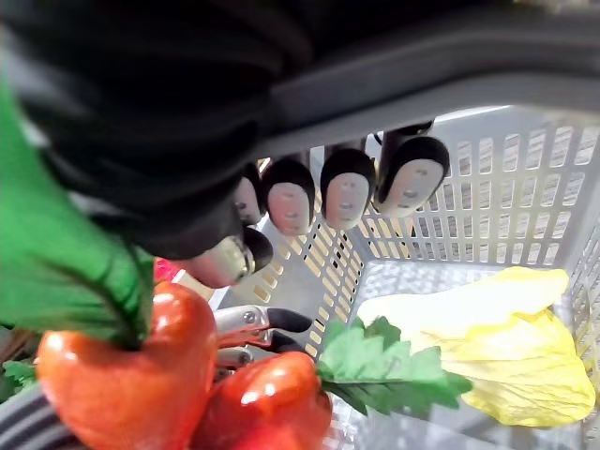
the handle at x=487, y=62 range from camera	2.0 inches.
the handle at x=487, y=62 → the spot at x=371, y=225 length	11.8 inches.
real distance the spot at x=517, y=339 to the spot at x=222, y=201	10.4 inches.
depth to the spot at x=46, y=340	2.8 inches.
proximity winner the spot at x=169, y=244 vs the spot at x=352, y=304	The spot at x=169, y=244.
larger camera distance the spot at x=371, y=225 or the spot at x=584, y=289	The spot at x=371, y=225.
front-most of the spot at x=517, y=339, the spot at x=222, y=201	The spot at x=222, y=201.
